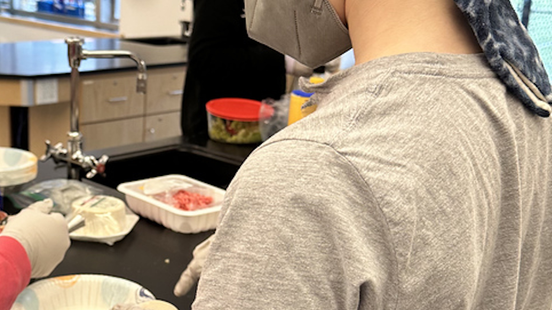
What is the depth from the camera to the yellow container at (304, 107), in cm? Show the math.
Opposite edges: (293, 89), (293, 123)
Physical span across the line of sight ≈ 9.0 cm
Span in the image = 123 - 89 = 34 px
Focal length ≈ 740 px
Depth = focal length · physical span / span in the image = 740 · 9.0 / 34 = 195.9 cm
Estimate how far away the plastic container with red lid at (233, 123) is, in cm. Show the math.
Opposite edges: (207, 118), (259, 118)
Physical span across the line of sight ≈ 16.2 cm
Span in the image = 259 - 207 = 52 px
Depth = focal length · physical span / span in the image = 740 · 16.2 / 52 = 230.5 cm
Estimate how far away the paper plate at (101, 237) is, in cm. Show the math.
Opposite edges: (71, 234), (134, 226)
Physical span across the line of sight ≈ 13.7 cm
Span in the image = √((134 - 71)² + (234 - 226)²) = 64 px
Depth = focal length · physical span / span in the image = 740 · 13.7 / 64 = 158.4 cm
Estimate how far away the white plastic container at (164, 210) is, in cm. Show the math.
Opposite edges: (119, 185), (218, 223)
Physical span across the line of sight ≈ 24.9 cm
Span in the image = √((218 - 119)² + (223 - 185)²) = 106 px
Depth = focal length · physical span / span in the image = 740 · 24.9 / 106 = 173.8 cm
